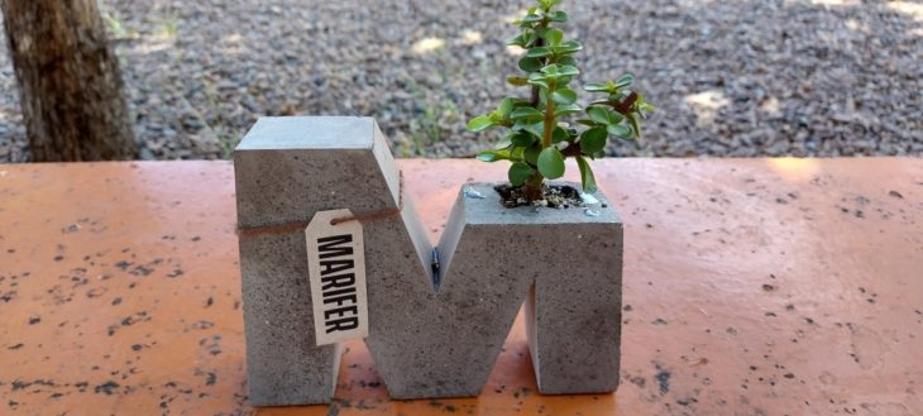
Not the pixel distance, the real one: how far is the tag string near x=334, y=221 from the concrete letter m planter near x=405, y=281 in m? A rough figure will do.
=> 0.04
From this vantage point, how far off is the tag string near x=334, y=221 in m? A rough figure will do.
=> 0.48
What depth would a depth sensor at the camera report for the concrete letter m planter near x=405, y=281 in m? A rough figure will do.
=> 0.50
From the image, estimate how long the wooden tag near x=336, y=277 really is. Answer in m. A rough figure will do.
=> 0.05
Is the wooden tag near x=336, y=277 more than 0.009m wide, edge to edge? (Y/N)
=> Y
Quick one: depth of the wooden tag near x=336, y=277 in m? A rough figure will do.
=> 0.49
